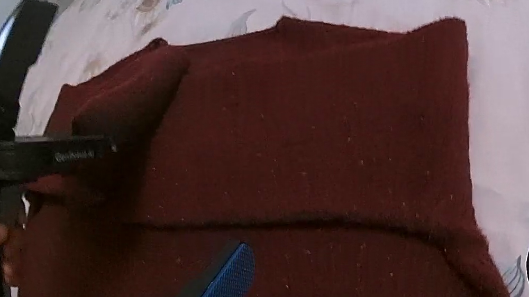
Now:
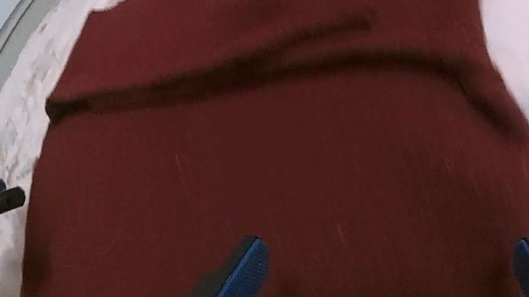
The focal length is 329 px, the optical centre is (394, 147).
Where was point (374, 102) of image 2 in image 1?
[352, 271]
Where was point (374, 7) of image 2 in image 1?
[352, 146]
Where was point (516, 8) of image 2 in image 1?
[507, 136]
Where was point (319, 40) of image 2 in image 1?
[293, 187]
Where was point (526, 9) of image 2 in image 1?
[517, 137]
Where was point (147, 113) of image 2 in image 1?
[126, 236]
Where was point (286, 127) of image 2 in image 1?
[266, 288]
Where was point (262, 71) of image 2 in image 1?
[236, 217]
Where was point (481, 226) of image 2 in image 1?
out of view
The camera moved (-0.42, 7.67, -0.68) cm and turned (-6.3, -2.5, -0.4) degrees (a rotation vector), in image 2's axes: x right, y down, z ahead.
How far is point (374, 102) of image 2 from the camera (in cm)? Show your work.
Same point in image 1: (352, 271)
Lens distortion: too large to triangulate
Depth ≈ 19.0 cm
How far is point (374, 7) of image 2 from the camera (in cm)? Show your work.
Same point in image 1: (352, 146)
Lens distortion: too large to triangulate
Depth ≈ 22.2 cm
